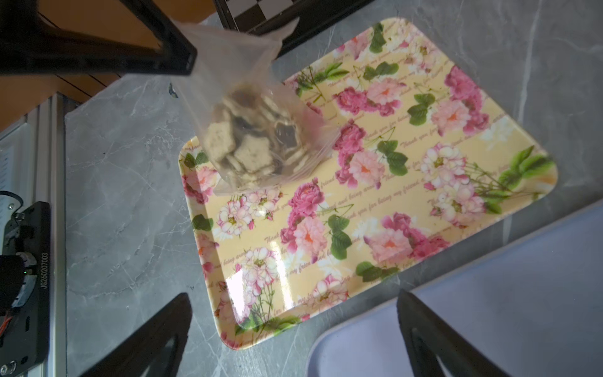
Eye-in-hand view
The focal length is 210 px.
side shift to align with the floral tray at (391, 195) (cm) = 8.6 to the right
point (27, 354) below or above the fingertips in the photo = below
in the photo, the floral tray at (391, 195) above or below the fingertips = above
